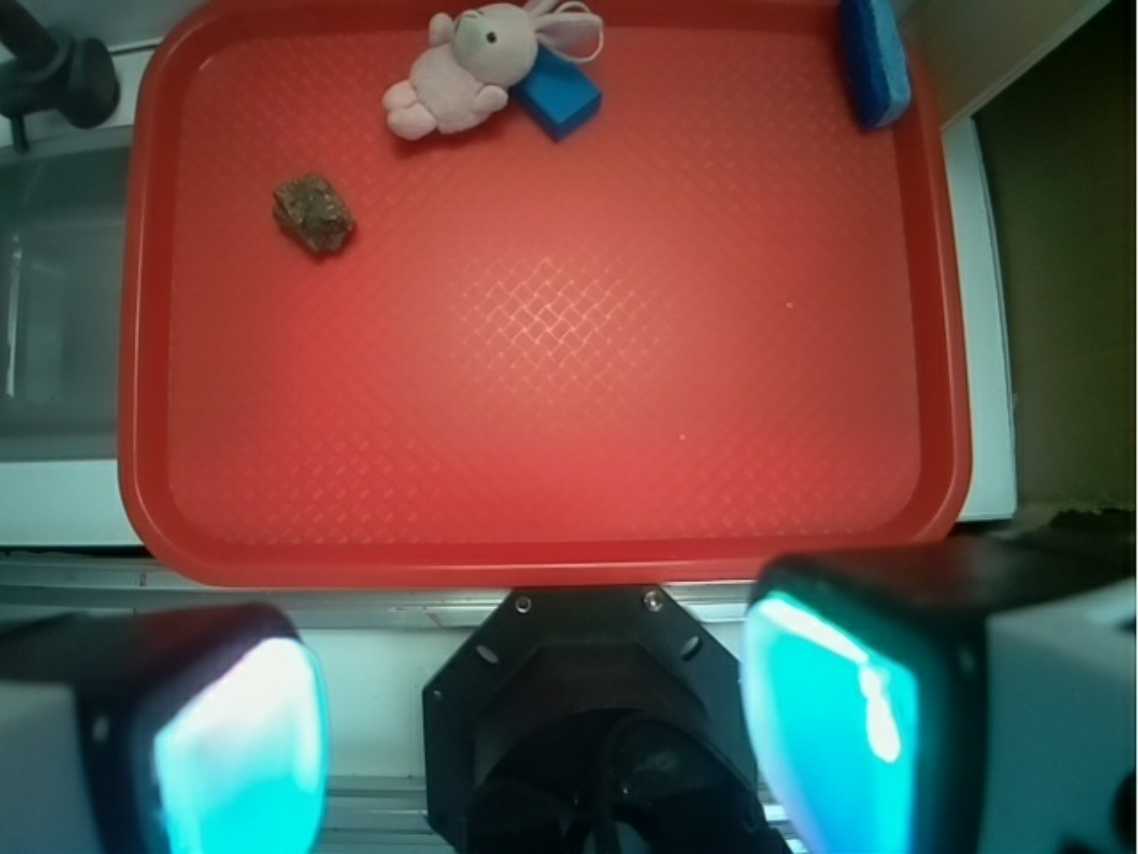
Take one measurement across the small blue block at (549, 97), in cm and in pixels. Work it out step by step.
Actual span ≈ 3.3 cm
Edges: (532, 115), (578, 69)
Span in pixels = √((578 − 532)² + (115 − 69)²) = 65 px
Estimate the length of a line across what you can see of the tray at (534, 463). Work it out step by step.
Actual span ≈ 41.5 cm
Edges: (123, 294), (957, 294)
Span in pixels = 957 − 123 = 834 px
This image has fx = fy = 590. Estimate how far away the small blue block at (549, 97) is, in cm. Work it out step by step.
Depth = focal length × actual span ÷ span in pixels = 590 × 3.3 ÷ 65 = 30.0 cm
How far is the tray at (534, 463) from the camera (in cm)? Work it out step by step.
Depth = focal length × actual span ÷ span in pixels = 590 × 41.5 ÷ 834 = 29.4 cm
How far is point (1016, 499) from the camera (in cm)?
29.9
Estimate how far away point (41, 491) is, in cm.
27.5
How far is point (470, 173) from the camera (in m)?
0.29
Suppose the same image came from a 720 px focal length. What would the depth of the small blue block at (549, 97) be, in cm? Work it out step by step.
Depth = focal length × actual span ÷ span in pixels = 720 × 3.3 ÷ 65 = 36.6 cm
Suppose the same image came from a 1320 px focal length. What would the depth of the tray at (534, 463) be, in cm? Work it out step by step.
Depth = focal length × actual span ÷ span in pixels = 1320 × 41.5 ÷ 834 = 65.7 cm
